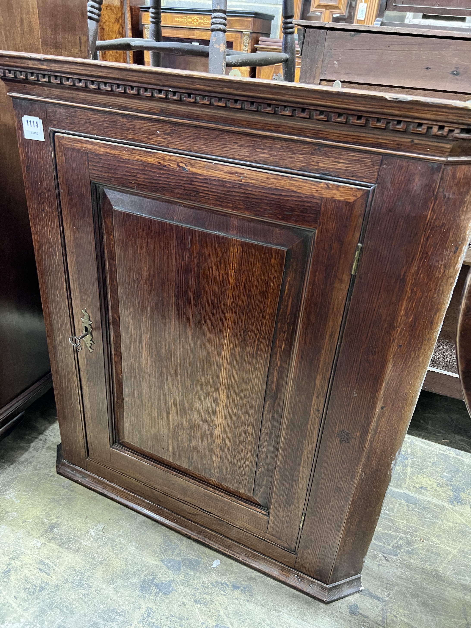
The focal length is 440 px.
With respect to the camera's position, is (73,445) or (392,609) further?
(73,445)

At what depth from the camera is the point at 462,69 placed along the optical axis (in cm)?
175

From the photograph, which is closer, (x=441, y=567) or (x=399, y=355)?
(x=399, y=355)

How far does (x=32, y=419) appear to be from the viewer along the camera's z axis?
4.87 feet

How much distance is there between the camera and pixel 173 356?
96 cm

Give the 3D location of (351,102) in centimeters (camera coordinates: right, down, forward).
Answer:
(15, -28, 58)

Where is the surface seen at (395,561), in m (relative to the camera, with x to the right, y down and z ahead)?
(0.42, 0.64, 1.14)

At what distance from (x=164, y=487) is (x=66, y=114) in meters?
0.90

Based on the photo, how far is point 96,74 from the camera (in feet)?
2.35

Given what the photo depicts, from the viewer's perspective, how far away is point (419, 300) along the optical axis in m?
0.69

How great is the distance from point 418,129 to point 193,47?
1.03 meters

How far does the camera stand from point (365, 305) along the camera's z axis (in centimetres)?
71

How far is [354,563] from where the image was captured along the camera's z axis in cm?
103

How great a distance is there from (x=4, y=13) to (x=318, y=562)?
1.49 m

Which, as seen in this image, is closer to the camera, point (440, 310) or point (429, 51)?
point (440, 310)

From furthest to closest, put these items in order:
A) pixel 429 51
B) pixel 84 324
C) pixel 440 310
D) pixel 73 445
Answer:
pixel 429 51
pixel 73 445
pixel 84 324
pixel 440 310

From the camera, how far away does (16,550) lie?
109 centimetres

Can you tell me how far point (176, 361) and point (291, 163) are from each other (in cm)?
49

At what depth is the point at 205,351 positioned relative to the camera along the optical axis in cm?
91

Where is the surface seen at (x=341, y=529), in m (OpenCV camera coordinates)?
(0.23, 0.46, 0.94)

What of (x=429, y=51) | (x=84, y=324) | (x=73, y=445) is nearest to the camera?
(x=84, y=324)

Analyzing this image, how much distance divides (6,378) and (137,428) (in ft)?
1.56

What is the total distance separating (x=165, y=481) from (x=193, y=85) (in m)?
0.93
